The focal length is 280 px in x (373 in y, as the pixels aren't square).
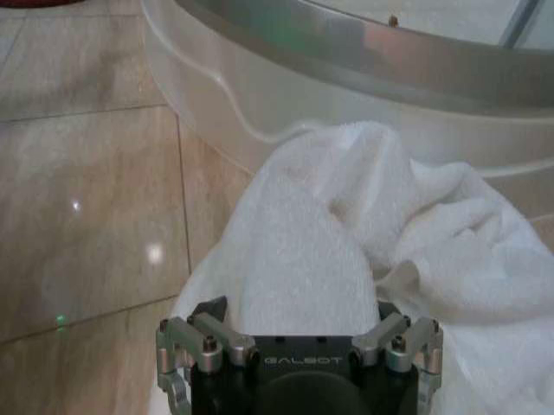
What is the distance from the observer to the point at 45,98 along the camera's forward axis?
0.535 metres

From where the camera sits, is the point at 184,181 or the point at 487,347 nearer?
the point at 487,347

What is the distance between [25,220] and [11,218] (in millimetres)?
20

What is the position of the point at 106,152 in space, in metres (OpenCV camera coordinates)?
(-0.287, -0.075, 0.459)

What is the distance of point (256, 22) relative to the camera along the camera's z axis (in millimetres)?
352

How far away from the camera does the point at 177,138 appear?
0.482 meters

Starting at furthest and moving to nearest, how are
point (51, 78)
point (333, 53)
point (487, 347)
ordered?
point (51, 78)
point (333, 53)
point (487, 347)

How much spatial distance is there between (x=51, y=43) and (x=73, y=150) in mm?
342

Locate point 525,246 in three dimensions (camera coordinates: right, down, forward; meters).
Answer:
(0.239, 0.025, 0.272)

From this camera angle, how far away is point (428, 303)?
244mm

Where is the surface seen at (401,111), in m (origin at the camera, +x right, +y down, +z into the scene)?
(0.145, -0.091, 0.336)

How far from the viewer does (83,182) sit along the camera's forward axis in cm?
42.2

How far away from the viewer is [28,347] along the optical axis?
0.976 ft

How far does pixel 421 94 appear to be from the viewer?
325 millimetres

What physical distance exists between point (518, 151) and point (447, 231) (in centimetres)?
19.8

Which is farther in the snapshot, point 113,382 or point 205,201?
point 205,201

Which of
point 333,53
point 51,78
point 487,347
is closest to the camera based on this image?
point 487,347

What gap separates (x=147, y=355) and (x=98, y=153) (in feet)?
0.959

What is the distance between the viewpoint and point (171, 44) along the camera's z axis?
48.1cm

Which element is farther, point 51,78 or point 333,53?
point 51,78

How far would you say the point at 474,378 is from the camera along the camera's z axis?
0.227 meters

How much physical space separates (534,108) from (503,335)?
229 mm

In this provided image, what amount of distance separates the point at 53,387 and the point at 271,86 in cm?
34.7
